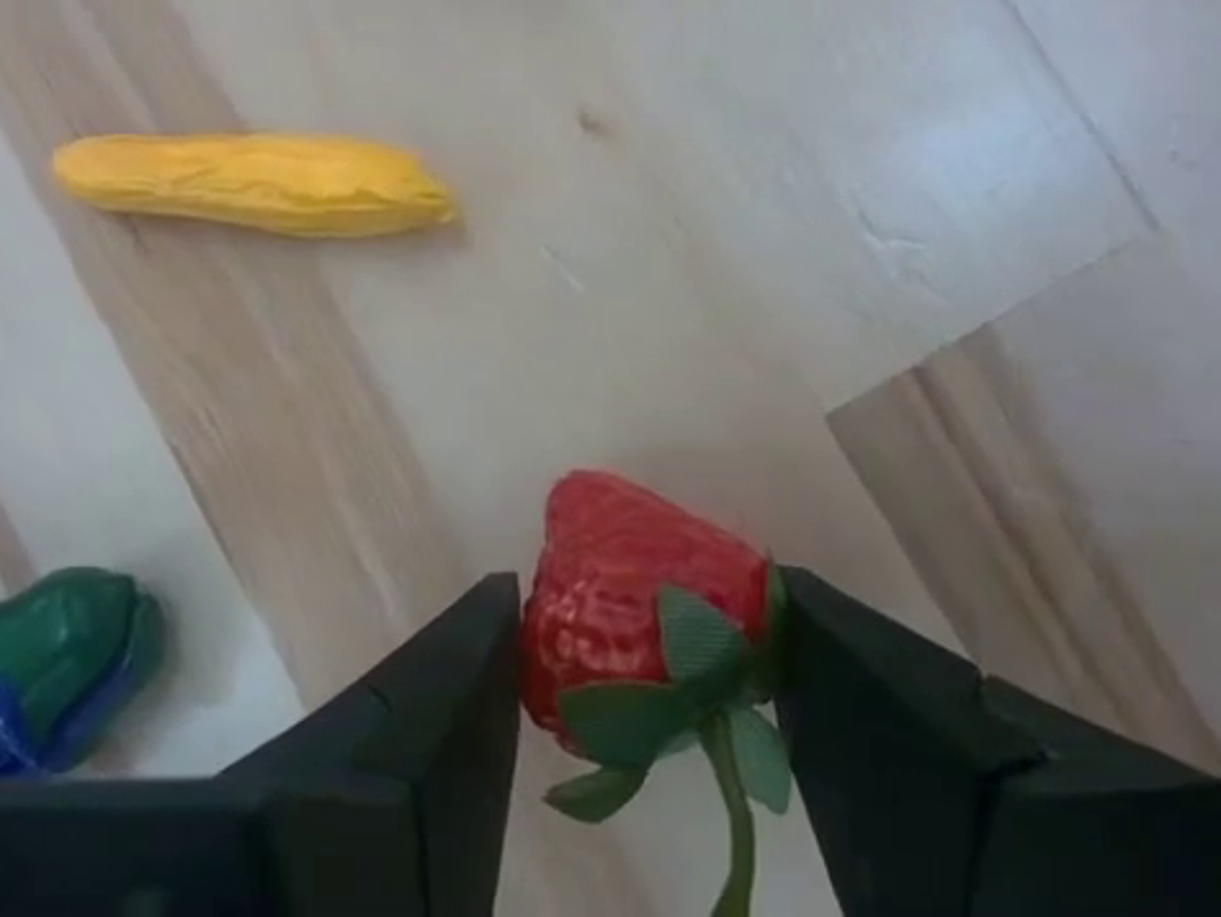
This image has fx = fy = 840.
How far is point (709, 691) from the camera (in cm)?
9.0
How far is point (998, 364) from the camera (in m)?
0.102
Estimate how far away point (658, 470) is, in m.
0.115
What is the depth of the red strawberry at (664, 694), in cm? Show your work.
Real span: about 2.9 cm
Edges: (524, 694), (771, 694)
Apparent span = 771 - 524 = 247 px
Depth = focal length * real span / apparent span = 840 * 2.9 / 247 = 9.9 cm
